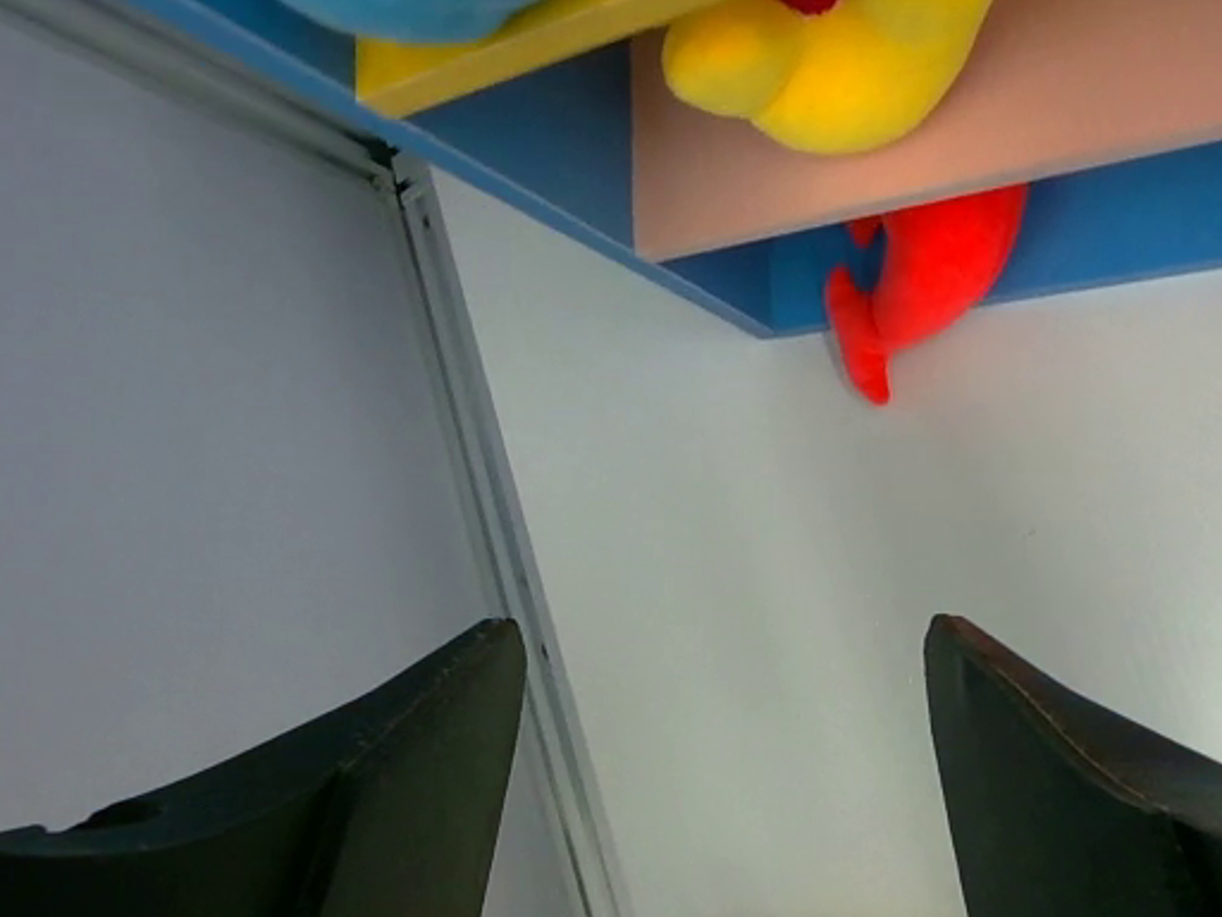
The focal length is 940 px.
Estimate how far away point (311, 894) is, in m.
0.076
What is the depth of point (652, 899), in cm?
50.6
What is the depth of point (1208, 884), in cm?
6.1
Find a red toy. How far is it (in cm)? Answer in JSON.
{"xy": [948, 247], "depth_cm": 38.2}
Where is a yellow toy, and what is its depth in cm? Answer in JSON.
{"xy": [836, 60], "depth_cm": 26.7}
